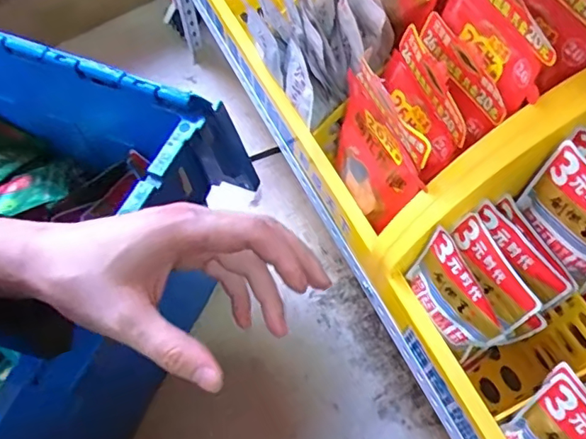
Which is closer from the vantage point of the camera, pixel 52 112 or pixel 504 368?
pixel 504 368

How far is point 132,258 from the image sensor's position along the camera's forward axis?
286mm

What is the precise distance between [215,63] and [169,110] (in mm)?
496

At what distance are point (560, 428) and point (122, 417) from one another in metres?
0.464

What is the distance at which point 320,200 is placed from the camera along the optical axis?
0.582 m

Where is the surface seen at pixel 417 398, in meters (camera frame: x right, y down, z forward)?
(0.163, 0.237, 0.687)

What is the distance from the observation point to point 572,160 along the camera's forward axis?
388 millimetres

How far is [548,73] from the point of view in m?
0.446

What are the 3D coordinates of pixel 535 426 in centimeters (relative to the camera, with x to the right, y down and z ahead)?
(18.5, 15.9, 39.5)

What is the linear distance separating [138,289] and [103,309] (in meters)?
0.021

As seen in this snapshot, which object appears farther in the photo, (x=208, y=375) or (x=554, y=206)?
(x=554, y=206)

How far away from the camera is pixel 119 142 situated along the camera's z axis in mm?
612

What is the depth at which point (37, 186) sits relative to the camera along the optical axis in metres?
0.618

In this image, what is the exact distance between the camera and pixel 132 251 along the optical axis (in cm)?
28.6

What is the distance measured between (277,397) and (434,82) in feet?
1.476

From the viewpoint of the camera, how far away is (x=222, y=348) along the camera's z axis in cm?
72.2

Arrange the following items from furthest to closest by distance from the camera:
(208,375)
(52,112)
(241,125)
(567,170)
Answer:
(241,125) → (52,112) → (567,170) → (208,375)

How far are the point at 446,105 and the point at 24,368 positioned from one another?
37.4 centimetres

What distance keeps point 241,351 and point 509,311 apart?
0.400 metres

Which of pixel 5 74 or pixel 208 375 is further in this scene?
pixel 5 74

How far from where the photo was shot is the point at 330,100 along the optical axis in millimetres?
571

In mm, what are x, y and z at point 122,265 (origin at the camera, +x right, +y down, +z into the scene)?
(-91, 24, 285)

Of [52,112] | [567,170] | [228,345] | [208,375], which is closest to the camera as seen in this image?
[208,375]
